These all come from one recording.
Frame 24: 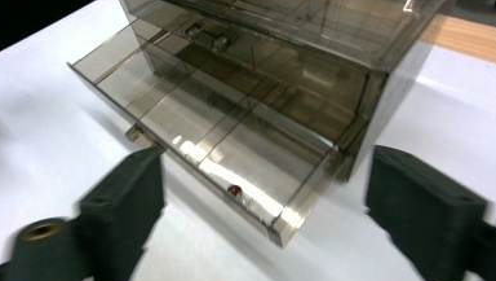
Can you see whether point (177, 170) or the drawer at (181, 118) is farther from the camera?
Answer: drawer at (181, 118)
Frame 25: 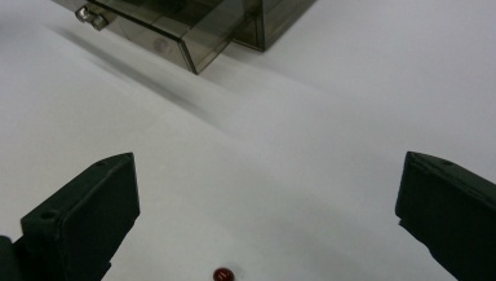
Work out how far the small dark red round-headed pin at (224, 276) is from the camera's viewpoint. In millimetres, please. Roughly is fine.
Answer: 143
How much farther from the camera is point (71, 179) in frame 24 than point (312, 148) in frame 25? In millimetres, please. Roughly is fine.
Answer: 48
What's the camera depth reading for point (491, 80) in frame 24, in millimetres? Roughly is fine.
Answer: 259
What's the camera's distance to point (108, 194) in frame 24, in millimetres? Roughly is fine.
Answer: 66
